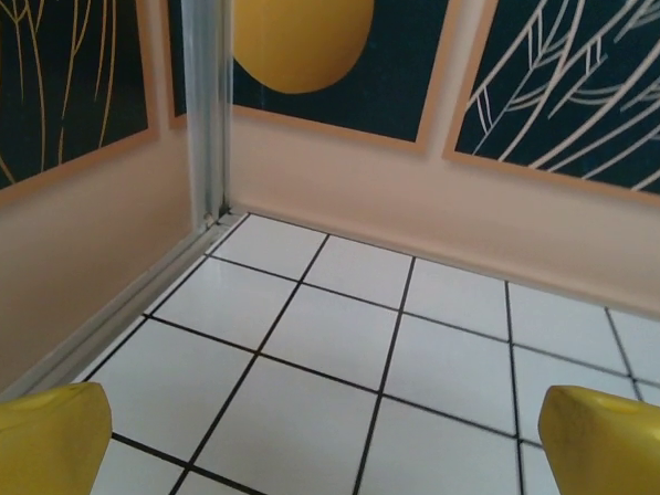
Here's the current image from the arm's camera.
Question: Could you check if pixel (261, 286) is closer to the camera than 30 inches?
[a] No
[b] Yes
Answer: b

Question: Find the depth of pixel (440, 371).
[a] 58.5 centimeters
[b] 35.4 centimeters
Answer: b

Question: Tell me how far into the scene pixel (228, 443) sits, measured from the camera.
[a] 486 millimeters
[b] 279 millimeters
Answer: b

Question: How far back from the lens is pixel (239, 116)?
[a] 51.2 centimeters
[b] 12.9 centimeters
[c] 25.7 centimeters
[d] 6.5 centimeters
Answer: a

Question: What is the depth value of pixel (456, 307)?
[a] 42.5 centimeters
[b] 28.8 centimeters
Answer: a

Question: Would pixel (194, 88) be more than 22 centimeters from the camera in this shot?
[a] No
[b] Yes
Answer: b

